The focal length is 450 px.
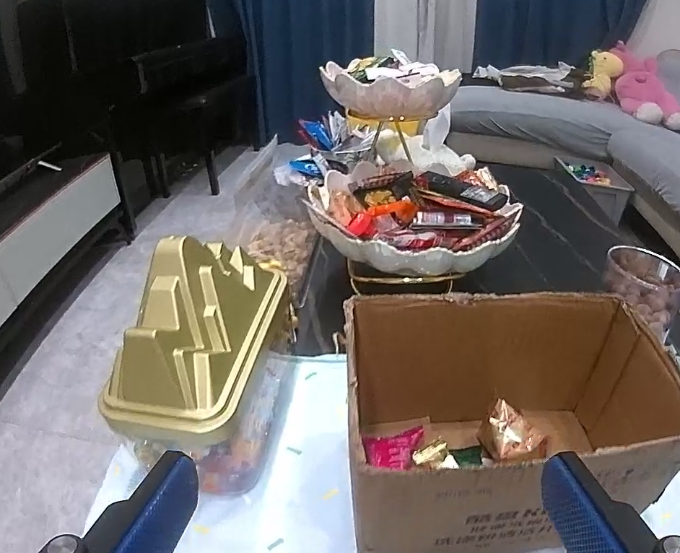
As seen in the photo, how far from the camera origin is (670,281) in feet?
1.266

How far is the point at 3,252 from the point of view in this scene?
0.973m

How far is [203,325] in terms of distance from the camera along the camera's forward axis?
1.084 ft

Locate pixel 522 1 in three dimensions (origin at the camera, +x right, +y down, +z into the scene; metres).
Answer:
(1.010, -1.647, 2.078)

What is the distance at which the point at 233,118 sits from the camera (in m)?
2.262

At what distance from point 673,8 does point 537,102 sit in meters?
1.554

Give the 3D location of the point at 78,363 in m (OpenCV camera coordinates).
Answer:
(-0.756, 0.225, 1.098)

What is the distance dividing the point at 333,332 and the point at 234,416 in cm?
23.8

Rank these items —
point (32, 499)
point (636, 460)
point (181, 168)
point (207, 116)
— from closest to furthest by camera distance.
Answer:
point (636, 460) < point (32, 499) < point (207, 116) < point (181, 168)

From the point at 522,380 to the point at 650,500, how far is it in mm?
159

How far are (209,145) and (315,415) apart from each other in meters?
1.812

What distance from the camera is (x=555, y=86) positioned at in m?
1.835

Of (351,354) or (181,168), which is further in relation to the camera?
(181,168)

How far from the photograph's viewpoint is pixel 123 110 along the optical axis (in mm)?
1513

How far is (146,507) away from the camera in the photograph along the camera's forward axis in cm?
7.7

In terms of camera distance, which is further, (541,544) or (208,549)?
(208,549)

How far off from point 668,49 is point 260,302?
308.6cm

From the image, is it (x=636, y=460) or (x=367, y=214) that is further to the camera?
(x=367, y=214)

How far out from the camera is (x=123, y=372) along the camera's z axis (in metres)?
0.300

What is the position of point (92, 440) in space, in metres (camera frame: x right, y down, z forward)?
(-0.588, 0.363, 0.873)

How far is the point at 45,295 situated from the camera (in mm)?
1176

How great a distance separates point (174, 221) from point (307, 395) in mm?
1572

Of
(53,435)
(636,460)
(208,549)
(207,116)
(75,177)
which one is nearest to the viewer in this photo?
(636,460)
